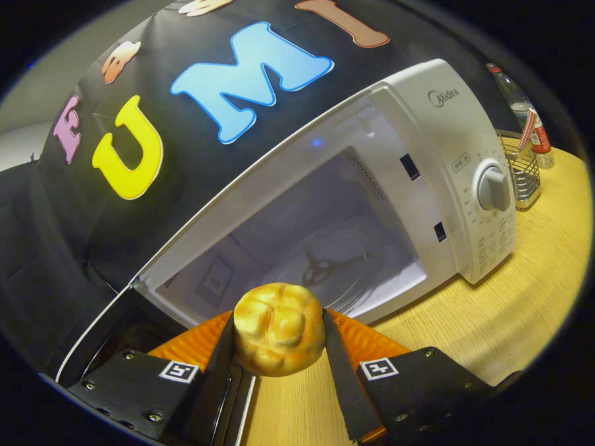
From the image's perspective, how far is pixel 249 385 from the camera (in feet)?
0.67

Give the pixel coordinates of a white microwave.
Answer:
[445, 134]

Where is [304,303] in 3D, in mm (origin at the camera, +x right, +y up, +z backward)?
(5, -58, -128)

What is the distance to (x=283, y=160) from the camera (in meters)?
0.13

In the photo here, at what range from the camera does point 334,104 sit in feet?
1.32

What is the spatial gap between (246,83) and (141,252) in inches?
25.44

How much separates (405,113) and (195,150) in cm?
48.9

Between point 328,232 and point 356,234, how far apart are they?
58 mm

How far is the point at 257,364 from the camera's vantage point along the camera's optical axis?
0.319 ft

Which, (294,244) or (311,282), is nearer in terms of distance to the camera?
(311,282)

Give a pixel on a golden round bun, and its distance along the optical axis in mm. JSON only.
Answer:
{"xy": [279, 328], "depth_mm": 108}

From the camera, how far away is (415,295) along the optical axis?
200 mm

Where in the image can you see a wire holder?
(524, 177)

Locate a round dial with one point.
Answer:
(492,188)

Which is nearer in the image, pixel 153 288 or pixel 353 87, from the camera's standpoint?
pixel 153 288

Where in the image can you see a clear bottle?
(521, 111)

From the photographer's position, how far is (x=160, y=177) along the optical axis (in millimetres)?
481

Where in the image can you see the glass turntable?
(330, 266)

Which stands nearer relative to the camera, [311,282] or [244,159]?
[311,282]

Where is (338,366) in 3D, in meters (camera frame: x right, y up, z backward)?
(0.021, -0.076, -0.077)

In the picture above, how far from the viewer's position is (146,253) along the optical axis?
1.846 ft

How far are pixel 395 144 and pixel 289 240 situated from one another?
29.6 cm

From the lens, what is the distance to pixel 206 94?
0.40 m
